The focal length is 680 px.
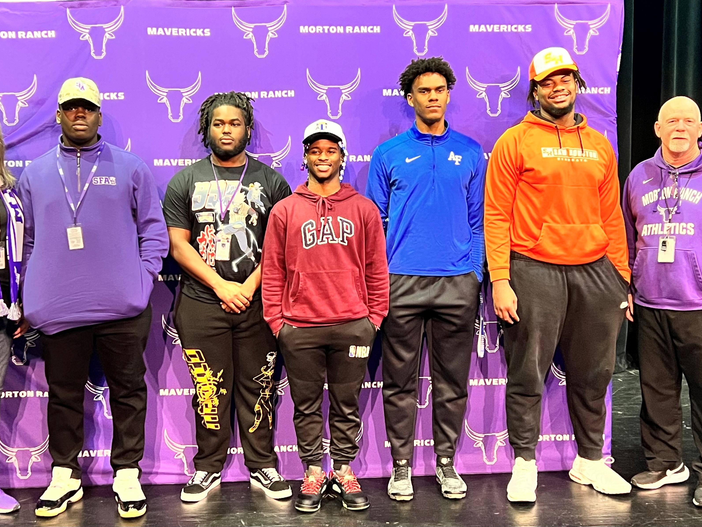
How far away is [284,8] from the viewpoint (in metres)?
3.36

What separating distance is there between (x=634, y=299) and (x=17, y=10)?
3.27 metres

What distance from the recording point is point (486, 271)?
3.47 meters

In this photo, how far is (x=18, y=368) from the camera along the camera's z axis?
3.37m

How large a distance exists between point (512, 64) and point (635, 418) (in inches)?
92.3

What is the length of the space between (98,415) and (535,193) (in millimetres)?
2369

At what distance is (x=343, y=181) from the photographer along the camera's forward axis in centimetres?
343

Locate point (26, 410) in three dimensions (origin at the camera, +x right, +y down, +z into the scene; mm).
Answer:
(-1629, 739, 3383)

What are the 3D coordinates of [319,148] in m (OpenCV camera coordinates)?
(-0.14, -0.51, 3.03)

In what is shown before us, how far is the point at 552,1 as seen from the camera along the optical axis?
346 centimetres

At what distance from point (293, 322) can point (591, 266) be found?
1.37 metres

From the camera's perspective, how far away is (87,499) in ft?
10.4

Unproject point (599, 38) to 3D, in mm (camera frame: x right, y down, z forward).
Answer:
(1244, -1127, 3470)

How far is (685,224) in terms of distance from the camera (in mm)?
3116

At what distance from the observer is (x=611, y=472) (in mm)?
3276

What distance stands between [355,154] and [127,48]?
1.23 meters

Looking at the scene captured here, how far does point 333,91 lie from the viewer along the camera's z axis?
3405 millimetres

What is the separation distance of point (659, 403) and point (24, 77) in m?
3.42
